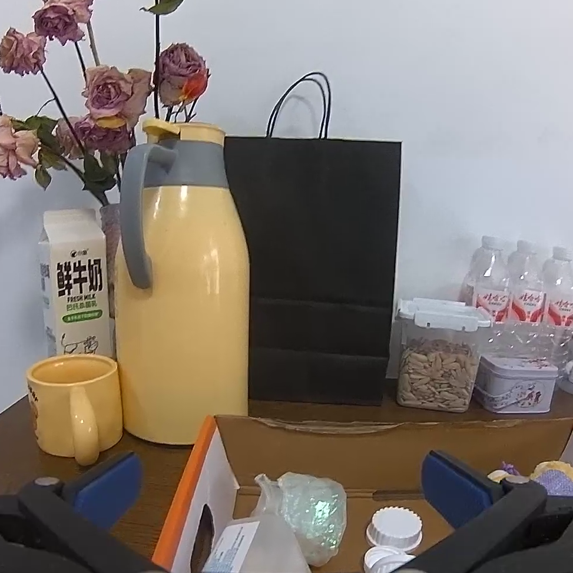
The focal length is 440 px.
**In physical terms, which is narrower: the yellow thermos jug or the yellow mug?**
The yellow mug

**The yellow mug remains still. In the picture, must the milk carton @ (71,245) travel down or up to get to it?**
Down

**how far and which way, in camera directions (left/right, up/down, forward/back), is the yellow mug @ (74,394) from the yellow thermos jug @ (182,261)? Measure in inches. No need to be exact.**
Left 4 inches / down 5 inches / back 1 inch

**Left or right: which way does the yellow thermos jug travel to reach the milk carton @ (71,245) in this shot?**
Left

